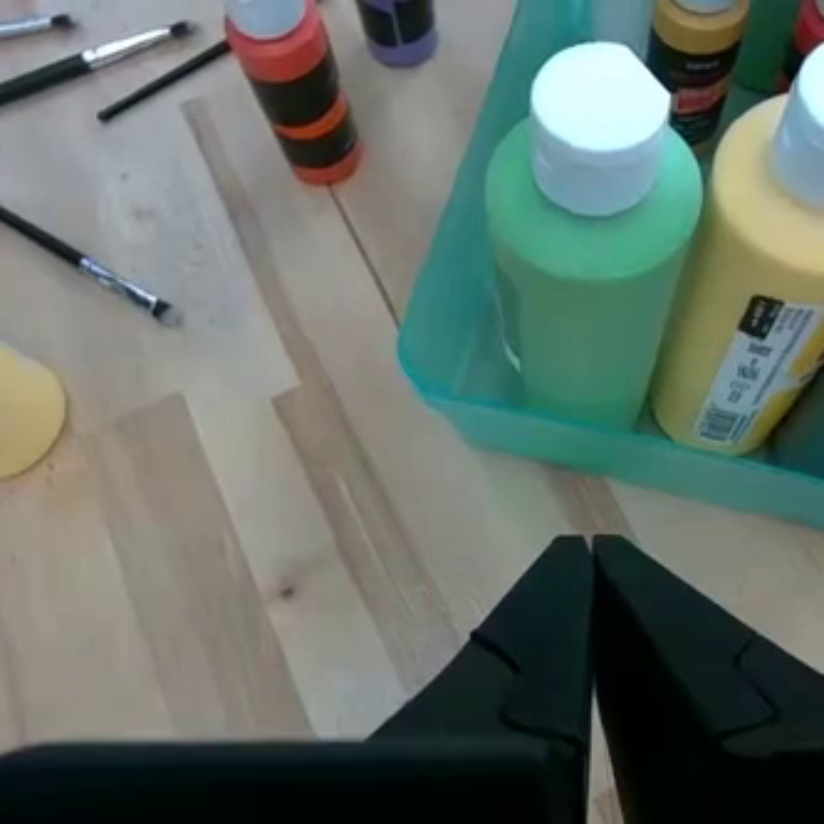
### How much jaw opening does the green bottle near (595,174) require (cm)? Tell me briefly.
4.5 centimetres

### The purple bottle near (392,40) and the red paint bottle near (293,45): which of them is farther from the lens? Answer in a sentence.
The purple bottle, it's more distant.

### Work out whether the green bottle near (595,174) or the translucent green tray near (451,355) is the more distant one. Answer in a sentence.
The translucent green tray is the more distant one.

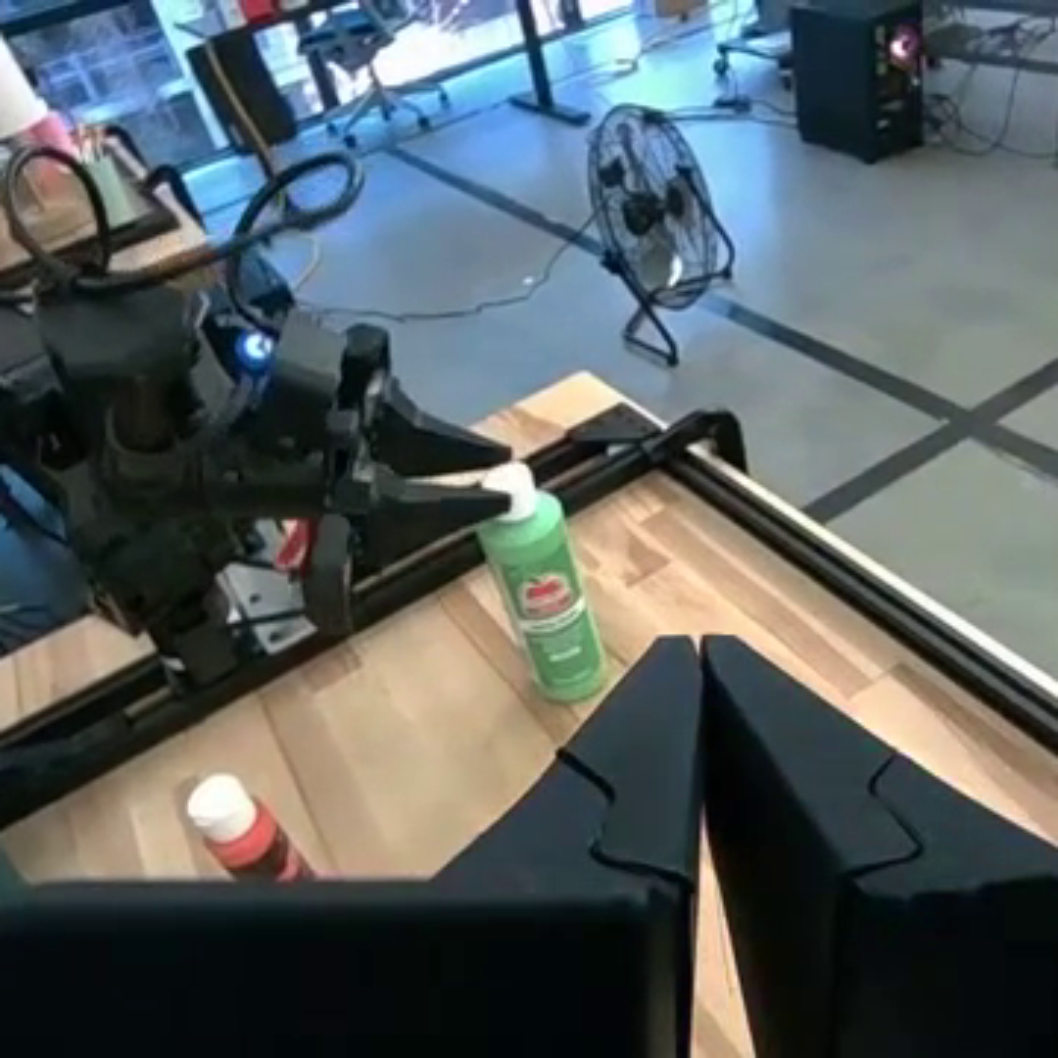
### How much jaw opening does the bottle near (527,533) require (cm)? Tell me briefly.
4.4 centimetres

